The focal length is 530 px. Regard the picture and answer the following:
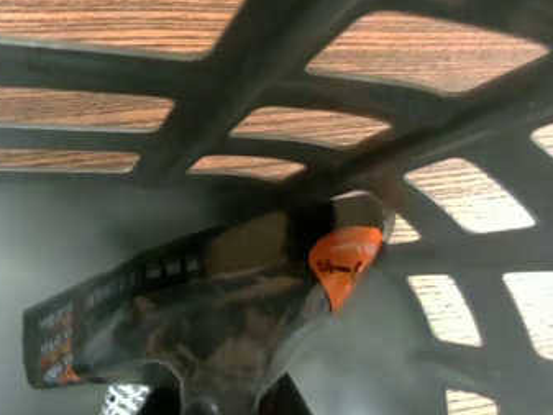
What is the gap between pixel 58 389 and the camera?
0.100 metres

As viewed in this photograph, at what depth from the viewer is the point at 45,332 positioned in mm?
96

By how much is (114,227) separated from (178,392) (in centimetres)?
4.0

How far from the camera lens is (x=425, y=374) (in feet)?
0.386

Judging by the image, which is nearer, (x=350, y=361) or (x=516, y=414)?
(x=516, y=414)

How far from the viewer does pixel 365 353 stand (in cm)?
12.2

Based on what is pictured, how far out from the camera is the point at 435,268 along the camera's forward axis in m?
0.105

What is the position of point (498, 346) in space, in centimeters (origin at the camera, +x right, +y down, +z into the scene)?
(4.0, 2.6, 10.2)

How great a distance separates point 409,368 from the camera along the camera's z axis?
0.119 meters

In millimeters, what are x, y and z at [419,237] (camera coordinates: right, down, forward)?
(26, 5, 101)

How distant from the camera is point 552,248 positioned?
3.23 inches

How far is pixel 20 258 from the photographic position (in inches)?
3.90

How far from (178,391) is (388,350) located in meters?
0.055

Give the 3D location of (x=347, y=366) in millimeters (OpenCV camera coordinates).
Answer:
(16, 36, 123)

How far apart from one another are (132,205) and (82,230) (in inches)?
0.43

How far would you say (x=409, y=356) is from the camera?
0.391 feet

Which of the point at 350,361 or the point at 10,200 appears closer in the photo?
the point at 10,200

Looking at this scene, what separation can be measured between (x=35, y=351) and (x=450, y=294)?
0.081 metres

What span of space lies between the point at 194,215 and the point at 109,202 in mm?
18

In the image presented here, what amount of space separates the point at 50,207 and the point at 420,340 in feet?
0.270
